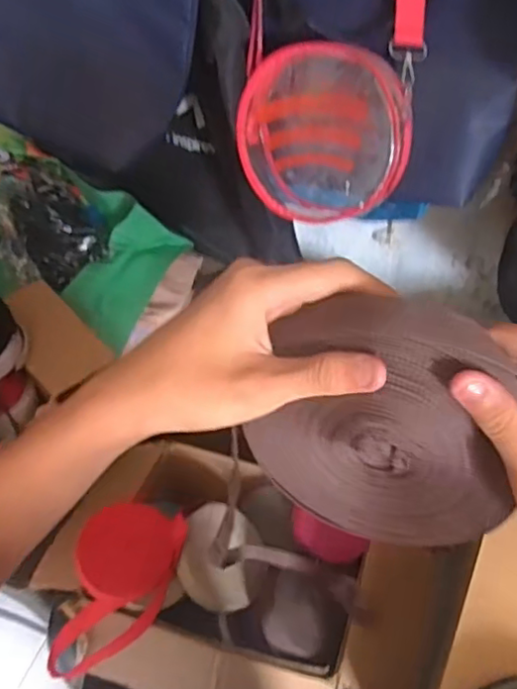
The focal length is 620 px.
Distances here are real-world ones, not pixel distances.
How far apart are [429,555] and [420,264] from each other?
518 millimetres

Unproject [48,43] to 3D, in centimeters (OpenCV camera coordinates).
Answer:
(-26.3, -38.2, 82.7)

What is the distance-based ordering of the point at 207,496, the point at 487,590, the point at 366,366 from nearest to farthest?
the point at 366,366 < the point at 487,590 < the point at 207,496

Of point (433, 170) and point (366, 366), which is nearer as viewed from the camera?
point (366, 366)

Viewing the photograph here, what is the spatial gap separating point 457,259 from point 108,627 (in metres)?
0.80

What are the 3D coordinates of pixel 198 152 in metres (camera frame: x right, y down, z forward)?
(-0.095, -0.314, 1.042)

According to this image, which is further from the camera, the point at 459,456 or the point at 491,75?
the point at 491,75

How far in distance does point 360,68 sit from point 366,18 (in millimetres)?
54

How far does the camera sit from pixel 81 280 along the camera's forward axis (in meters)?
1.11

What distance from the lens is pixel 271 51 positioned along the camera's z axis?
75.2 cm

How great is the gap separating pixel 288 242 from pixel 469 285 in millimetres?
368

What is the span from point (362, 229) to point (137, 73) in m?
0.48

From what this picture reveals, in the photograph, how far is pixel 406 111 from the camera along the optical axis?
0.72 meters

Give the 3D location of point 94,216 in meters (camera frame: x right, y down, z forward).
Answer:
(-0.287, -0.228, 1.151)

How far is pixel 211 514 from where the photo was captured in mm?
926

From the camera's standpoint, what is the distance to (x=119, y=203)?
3.912 feet

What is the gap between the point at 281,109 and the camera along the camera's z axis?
79.3 cm

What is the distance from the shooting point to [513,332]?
0.26m

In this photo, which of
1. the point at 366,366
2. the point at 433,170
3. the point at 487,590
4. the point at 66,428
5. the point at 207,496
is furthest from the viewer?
the point at 207,496

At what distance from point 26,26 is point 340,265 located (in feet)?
2.42

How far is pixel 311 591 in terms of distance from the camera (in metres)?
0.88

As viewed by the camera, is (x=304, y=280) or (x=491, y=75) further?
(x=491, y=75)

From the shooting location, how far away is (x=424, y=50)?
67.8 cm
